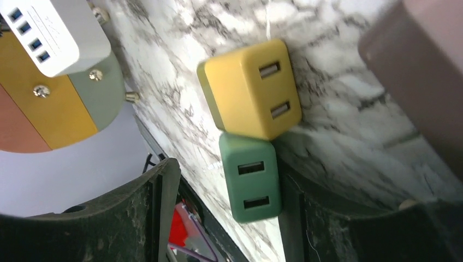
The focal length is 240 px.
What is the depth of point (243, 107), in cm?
10.4
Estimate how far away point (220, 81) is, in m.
0.109
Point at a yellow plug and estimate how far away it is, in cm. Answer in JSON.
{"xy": [246, 78], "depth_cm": 9.5}
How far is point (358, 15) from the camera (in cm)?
7.4
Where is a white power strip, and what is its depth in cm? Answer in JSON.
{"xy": [55, 27], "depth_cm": 16.5}
